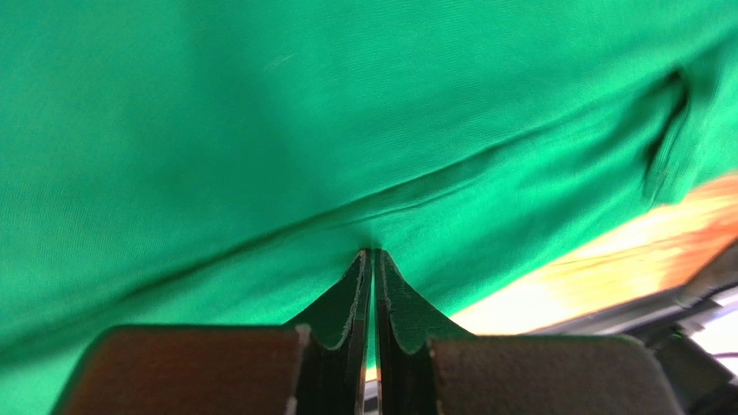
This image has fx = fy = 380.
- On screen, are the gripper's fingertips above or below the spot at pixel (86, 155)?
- below
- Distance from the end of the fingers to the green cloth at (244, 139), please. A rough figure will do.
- around 7cm
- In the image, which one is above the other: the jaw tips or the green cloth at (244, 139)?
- the green cloth at (244, 139)
